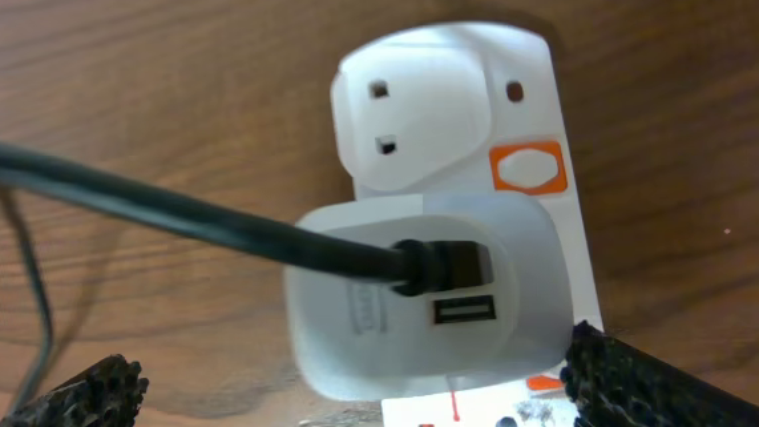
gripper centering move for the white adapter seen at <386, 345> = 0.012 metres right / 0.005 metres up
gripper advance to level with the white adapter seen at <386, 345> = 0.007 metres
